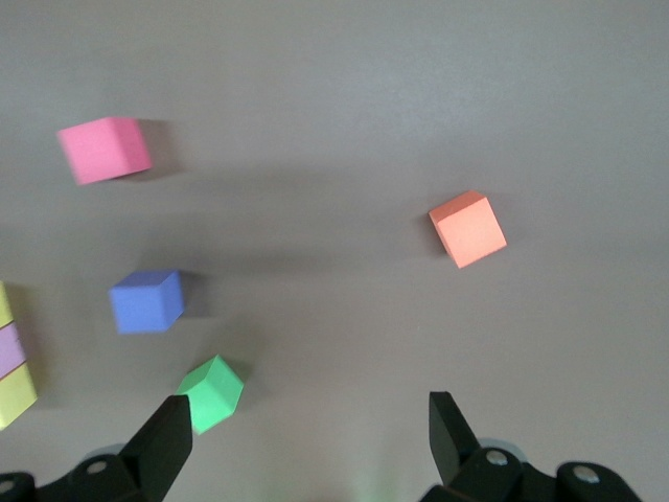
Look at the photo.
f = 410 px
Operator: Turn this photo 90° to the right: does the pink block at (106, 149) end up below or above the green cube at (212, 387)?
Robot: Above
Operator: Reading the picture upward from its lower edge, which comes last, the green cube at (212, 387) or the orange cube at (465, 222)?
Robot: The orange cube
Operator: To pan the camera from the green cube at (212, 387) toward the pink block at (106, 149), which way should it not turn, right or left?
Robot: Right
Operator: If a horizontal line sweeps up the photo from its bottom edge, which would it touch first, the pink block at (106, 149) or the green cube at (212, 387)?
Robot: The green cube
